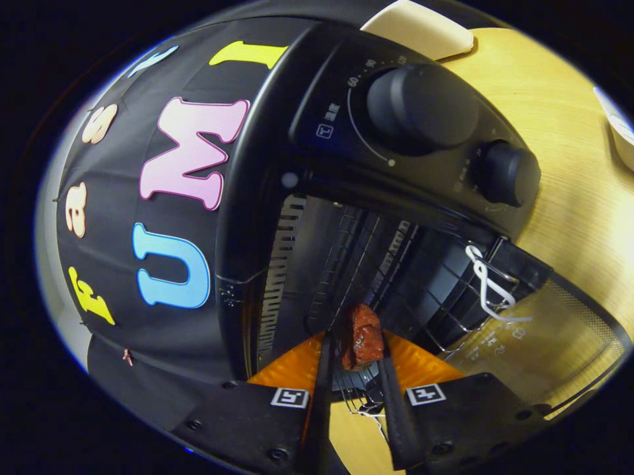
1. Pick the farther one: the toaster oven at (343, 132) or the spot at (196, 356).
The spot at (196, 356).
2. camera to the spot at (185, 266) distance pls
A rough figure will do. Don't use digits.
Sixty centimetres.
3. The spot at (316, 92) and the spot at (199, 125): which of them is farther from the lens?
The spot at (199, 125).
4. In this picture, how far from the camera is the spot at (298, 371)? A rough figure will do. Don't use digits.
Eight centimetres.
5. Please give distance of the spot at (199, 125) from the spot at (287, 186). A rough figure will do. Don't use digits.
Sixty-one centimetres.
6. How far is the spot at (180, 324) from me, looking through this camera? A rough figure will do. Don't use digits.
Sixty-six centimetres.
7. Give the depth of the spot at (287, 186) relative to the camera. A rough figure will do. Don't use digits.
Six centimetres.
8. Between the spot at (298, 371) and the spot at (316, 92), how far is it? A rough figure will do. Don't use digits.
Thirteen centimetres.
